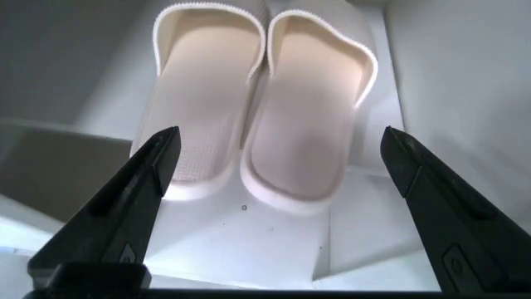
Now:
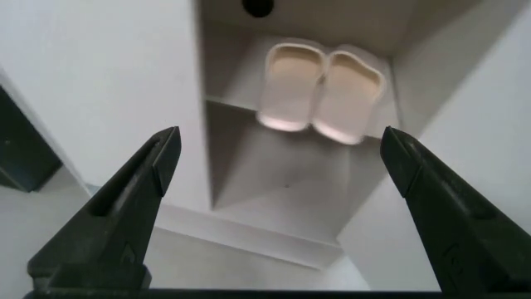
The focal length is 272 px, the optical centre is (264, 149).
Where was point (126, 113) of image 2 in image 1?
out of view
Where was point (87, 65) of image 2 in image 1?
out of view
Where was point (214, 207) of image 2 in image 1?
hidden
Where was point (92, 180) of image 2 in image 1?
out of view
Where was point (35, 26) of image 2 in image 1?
out of view
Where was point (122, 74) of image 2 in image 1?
out of view
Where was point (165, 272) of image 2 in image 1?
out of view
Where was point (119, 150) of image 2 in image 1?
out of view
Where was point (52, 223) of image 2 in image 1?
out of view
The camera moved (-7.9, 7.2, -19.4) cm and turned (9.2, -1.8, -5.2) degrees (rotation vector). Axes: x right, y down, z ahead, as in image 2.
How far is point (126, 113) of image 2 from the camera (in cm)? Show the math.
Match in image 1: out of view, so can't triangulate
Depth ~ 35.3 cm
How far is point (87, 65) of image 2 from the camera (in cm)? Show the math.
Match in image 1: out of view, so can't triangulate
Depth ~ 31.1 cm
